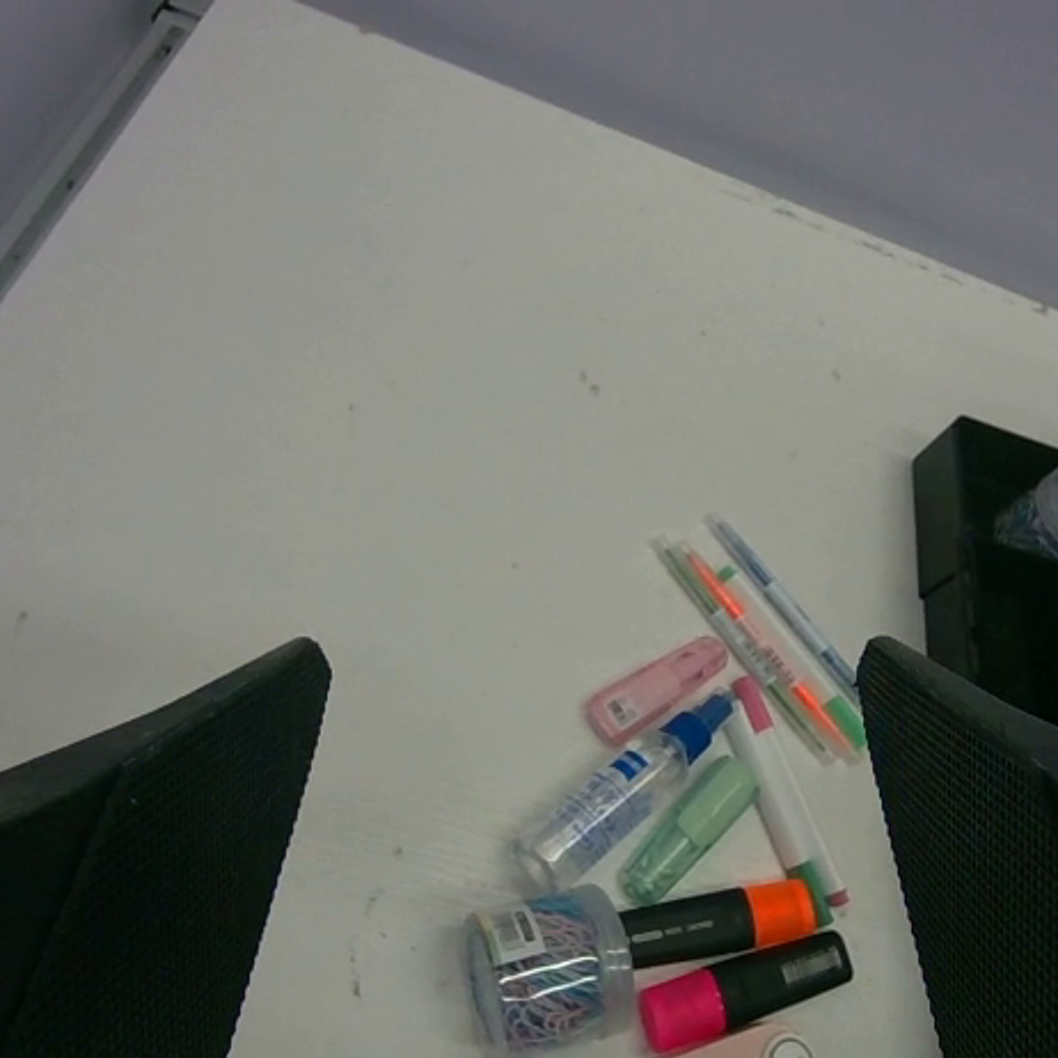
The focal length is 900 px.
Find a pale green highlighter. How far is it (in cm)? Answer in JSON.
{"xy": [690, 827], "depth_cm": 42.5}
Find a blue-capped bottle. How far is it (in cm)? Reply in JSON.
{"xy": [617, 793], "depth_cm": 40.1}
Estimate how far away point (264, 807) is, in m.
0.127
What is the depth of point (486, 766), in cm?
41.7
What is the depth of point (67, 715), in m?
0.371
